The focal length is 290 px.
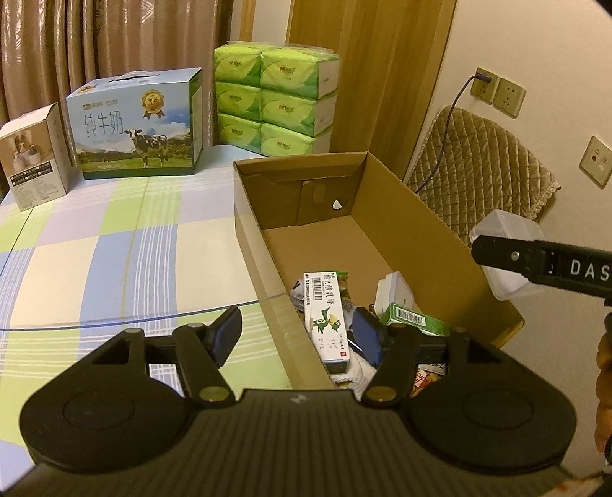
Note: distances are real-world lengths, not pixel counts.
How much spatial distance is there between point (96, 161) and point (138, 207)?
17.2 cm

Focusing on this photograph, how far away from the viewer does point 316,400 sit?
0.193 feet

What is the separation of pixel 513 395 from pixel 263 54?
0.59 m

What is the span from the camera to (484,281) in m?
0.27

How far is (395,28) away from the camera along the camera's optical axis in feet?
1.85

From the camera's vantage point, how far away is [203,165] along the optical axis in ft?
1.90

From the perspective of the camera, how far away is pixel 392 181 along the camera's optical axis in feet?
1.27

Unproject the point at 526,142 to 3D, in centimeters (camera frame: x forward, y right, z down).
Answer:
(51.5, 57.3, -25.2)

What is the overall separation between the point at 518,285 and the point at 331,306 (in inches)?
7.51

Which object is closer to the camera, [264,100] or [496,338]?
[496,338]

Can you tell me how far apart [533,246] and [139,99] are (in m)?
0.57

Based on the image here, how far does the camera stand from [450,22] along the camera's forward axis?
1.898 ft

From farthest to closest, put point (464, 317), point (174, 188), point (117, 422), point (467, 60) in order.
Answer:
point (467, 60) > point (174, 188) > point (464, 317) > point (117, 422)

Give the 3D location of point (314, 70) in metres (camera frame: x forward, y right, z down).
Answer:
(0.442, 0.029, -0.305)

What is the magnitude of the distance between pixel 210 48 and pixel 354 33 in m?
0.87

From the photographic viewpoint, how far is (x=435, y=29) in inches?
23.20

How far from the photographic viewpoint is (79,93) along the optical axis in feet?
1.23

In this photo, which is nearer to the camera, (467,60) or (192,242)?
(192,242)

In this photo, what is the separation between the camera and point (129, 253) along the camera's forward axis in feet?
1.26

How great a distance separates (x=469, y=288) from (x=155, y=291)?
39.6 cm

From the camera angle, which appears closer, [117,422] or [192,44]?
[117,422]

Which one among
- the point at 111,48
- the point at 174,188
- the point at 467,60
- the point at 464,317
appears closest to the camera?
the point at 464,317

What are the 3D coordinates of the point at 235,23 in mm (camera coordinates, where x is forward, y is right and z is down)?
(947, -272, -947)
